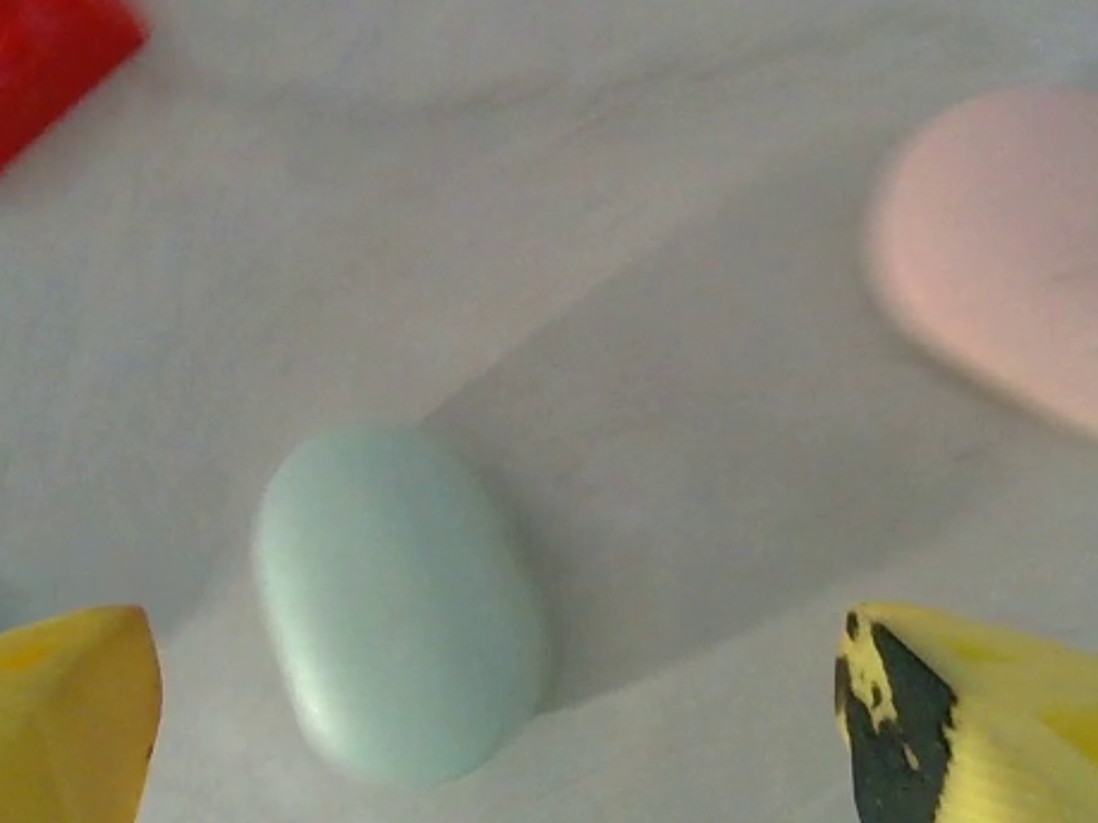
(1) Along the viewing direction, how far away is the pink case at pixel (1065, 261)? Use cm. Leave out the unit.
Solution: 12.5
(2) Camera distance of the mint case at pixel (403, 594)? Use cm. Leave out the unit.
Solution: 15.2
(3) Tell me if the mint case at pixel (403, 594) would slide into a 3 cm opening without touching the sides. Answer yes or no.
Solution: no
